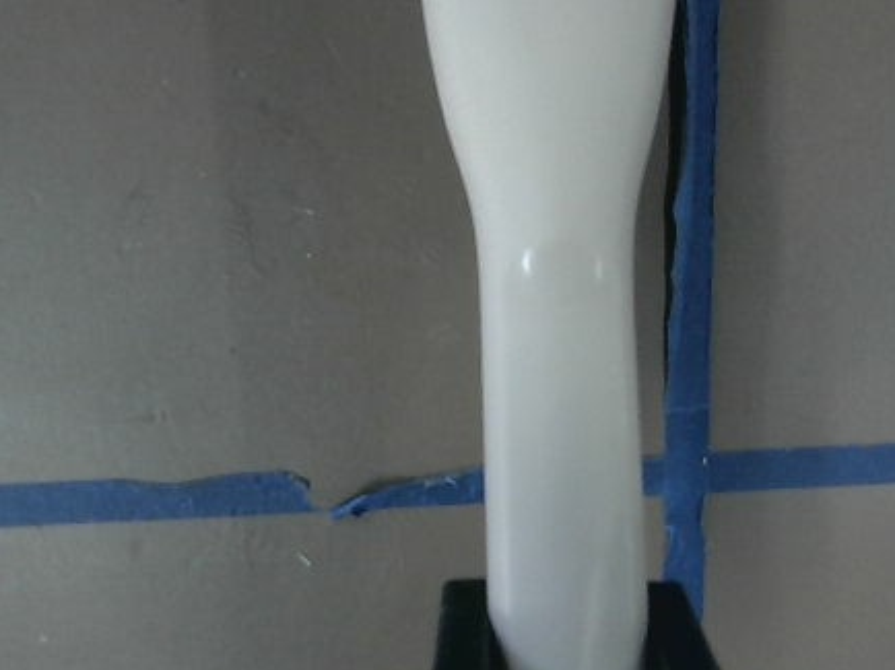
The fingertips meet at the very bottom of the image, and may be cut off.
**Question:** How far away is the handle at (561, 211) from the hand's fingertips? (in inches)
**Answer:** 2.9 in

